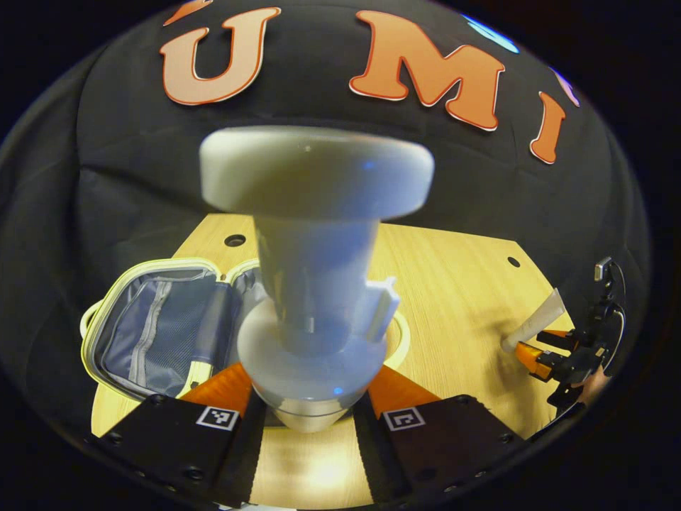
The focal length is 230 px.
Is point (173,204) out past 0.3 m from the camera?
Yes.
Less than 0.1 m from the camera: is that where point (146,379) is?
No.
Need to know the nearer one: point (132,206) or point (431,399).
Point (431,399).
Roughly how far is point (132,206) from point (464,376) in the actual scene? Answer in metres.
0.974 m.
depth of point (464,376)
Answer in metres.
0.311 m.
